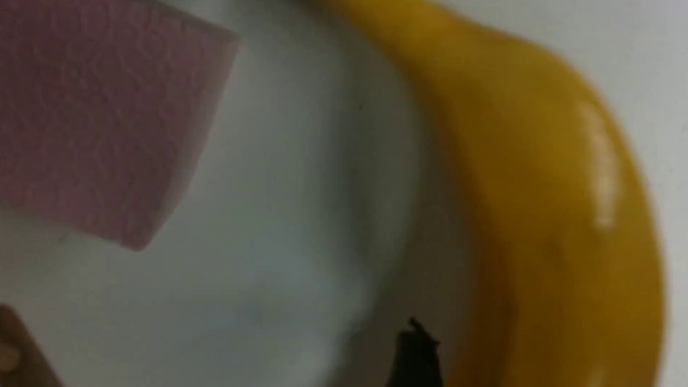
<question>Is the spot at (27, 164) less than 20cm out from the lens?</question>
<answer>yes</answer>
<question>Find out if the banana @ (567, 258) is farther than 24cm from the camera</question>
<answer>no</answer>
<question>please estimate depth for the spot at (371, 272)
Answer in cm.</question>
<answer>about 14.3cm</answer>
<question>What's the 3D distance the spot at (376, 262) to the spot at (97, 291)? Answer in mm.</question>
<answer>about 61mm</answer>
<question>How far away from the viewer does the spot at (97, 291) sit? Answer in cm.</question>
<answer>about 14.2cm</answer>
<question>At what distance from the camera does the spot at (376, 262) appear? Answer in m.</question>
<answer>about 0.142m</answer>
